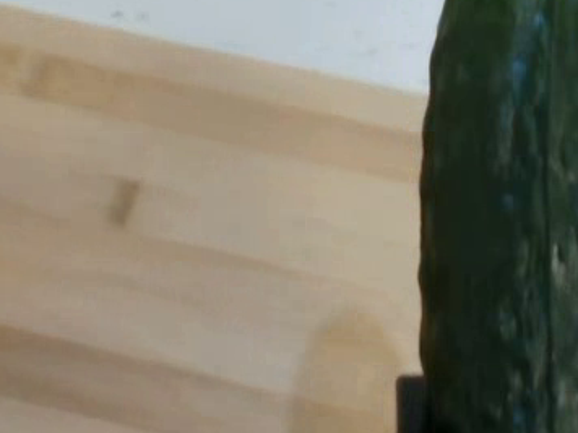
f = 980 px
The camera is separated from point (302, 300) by 35.9 cm.
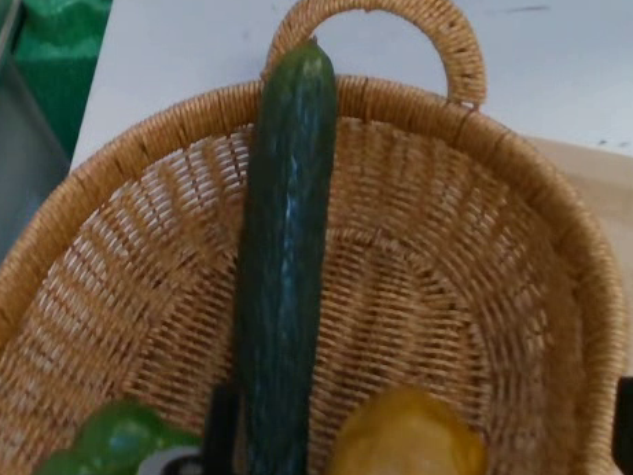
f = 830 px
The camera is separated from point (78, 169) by 39.4 cm.
